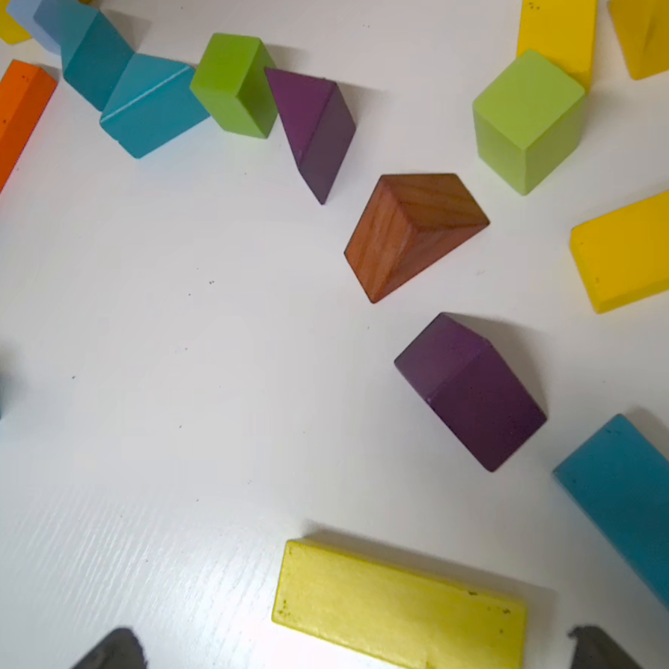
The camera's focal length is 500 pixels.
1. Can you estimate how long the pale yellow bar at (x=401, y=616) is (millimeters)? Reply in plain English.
End to end, the pale yellow bar at (x=401, y=616) spans about 89 millimeters.
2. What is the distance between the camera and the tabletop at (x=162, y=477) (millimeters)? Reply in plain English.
In camera coordinates, the tabletop at (x=162, y=477) has a depth of 232 millimeters.
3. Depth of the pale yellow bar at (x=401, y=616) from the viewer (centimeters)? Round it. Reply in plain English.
In camera coordinates, the pale yellow bar at (x=401, y=616) has a depth of 18 centimeters.
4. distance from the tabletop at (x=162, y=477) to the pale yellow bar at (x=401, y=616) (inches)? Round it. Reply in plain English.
The pale yellow bar at (x=401, y=616) lies at a distance from the tabletop at (x=162, y=477) of about 5 inches.
